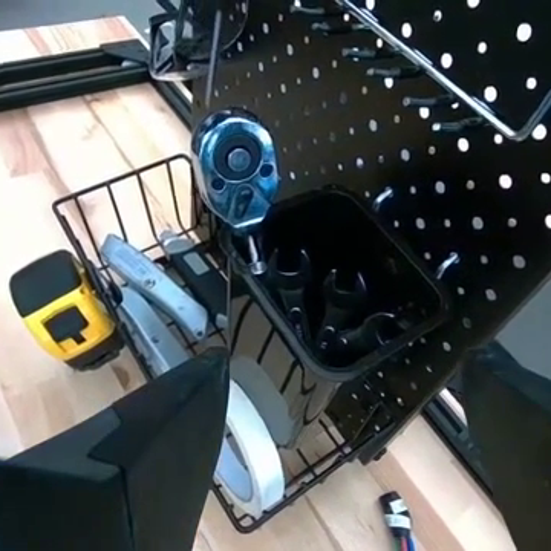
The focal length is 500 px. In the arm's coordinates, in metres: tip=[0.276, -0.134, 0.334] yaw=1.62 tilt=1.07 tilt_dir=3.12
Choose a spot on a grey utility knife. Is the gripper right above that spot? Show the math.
Grey utility knife: at (152, 291)
Going straight down, the gripper lands: below the image
Offset right in the image ≈ -0.109 m
Offset up in the image ≈ 0.223 m
Image right, in the arm's axes = (cos(yaw), sin(yaw)) = (cos(1.62), sin(1.62)) = (-0.049, 0.999)
Image up, in the arm's axes = (-sin(yaw), cos(yaw)) = (-0.999, -0.049)
Move = offset right × image right + offset up × image up = -0.109 × (-0.049, 0.999) + 0.223 × (-0.999, -0.049) = (-0.217, -0.120) m
Target = tip + move = (0.276, -0.134) + (-0.217, -0.120) = (0.059, -0.254) m
Distance to move = √((-0.217)² + (-0.120)²) = 0.248 m
Lined up (within 0.02 m)? 0.248 ≥ 0.02, so no
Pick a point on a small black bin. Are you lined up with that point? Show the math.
Small black bin: at (342, 299)
Going straight down, the gripper lands: below the image
Offset right in the image ≈ 0.026 m
Offset up in the image ≈ 0.103 m
Image right, in the arm's axes = (cos(yaw), sin(yaw)) = (cos(1.62), sin(1.62)) = (-0.049, 0.999)
Image up, in the arm's axes = (-sin(yaw), cos(yaw)) = (-0.999, -0.049)
Move = offset right × image right + offset up × image up = 0.026 × (-0.049, 0.999) + 0.103 × (-0.999, -0.049) = (-0.104, 0.021) m
Target = tip + move = (0.276, -0.134) + (-0.104, 0.021) = (0.172, -0.113) m
Distance to move = √((-0.104)² + 0.021²) = 0.106 m
Lined up (within 0.02 m)? 0.106 ≥ 0.02, so no
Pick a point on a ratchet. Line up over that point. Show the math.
Ratchet: at (231, 161)
Going straight down, the gripper lands: below the image
Offset right in the image ≈ -0.034 m
Offset up in the image ≈ 0.110 m
Image right, in the arm's axes = (cos(yaw), sin(yaw)) = (cos(1.62), sin(1.62)) = (-0.049, 0.999)
Image up, in the arm's axes = (-sin(yaw), cos(yaw)) = (-0.999, -0.049)
Move = offset right × image right + offset up × image up = -0.034 × (-0.049, 0.999) + 0.110 × (-0.999, -0.049) = (-0.108, -0.039) m
Target = tip + move = (0.276, -0.134) + (-0.108, -0.039) = (0.168, -0.173) m
Distance to move = √((-0.108)² + (-0.039)²) = 0.115 m
Already lined up (within 0.02 m)? 0.115 ≥ 0.02, so no
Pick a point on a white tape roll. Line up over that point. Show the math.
White tape roll: at (251, 444)
Going straight down, the gripper lands: below the image
Offset right in the image ≈ -0.013 m
Offset up in the image ≈ 0.062 m
Image right, in the arm's axes = (cos(yaw), sin(yaw)) = (cos(1.62), sin(1.62)) = (-0.049, 0.999)
Image up, in the arm's axes = (-sin(yaw), cos(yaw)) = (-0.999, -0.049)
Move = offset right × image right + offset up × image up = -0.013 × (-0.049, 0.999) + 0.062 × (-0.999, -0.049) = (-0.061, -0.016) m
Target = tip + move = (0.276, -0.134) + (-0.061, -0.016) = (0.215, -0.150) m
Distance to move = √((-0.061)² + (-0.016)²) = 0.063 m
Already lined up (within 0.02 m)? 0.063 ≥ 0.02, so no
